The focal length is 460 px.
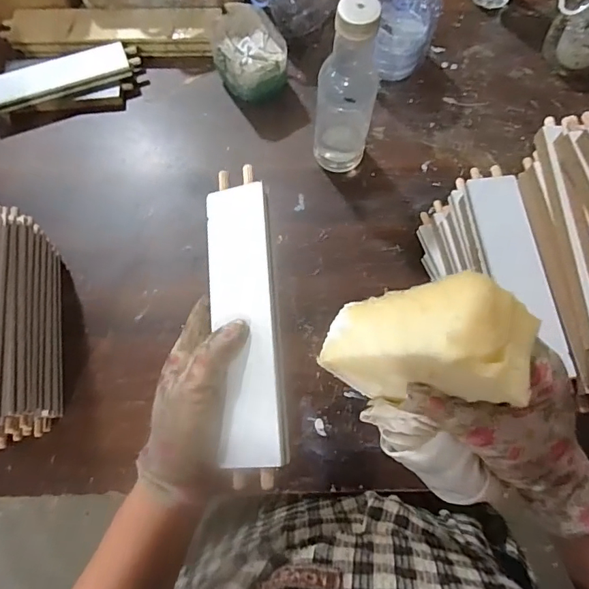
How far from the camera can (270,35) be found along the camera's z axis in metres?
0.589

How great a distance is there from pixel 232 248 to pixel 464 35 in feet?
1.826

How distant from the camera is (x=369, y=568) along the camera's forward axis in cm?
27.5

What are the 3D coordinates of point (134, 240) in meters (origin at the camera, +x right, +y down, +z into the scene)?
(-0.194, -0.066, 0.558)

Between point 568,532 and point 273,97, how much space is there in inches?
22.27

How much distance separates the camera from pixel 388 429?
0.892 feet

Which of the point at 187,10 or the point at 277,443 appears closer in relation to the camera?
the point at 277,443

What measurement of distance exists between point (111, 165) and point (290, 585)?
0.530 metres

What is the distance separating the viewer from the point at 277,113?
615 millimetres

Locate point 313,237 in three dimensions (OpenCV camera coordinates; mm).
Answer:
(24, -69, 558)

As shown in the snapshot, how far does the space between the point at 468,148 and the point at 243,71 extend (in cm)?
30.5

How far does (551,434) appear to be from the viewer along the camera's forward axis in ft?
0.804

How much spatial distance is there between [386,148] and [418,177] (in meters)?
0.058

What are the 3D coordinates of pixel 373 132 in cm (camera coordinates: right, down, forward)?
(10.4, -21.4, 60.9)

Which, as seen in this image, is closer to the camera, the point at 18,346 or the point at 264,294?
the point at 264,294

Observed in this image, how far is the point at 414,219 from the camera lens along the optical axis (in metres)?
0.563

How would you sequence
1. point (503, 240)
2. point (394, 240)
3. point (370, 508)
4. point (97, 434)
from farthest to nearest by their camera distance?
1. point (394, 240)
2. point (97, 434)
3. point (503, 240)
4. point (370, 508)

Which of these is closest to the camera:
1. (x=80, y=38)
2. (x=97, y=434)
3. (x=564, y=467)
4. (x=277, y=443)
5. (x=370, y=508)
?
(x=564, y=467)

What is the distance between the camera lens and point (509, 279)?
1.442 ft

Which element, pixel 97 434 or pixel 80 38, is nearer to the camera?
pixel 97 434

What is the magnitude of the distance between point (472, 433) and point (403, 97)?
1.693ft

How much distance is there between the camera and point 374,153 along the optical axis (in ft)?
1.971

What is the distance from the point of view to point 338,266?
0.546 meters
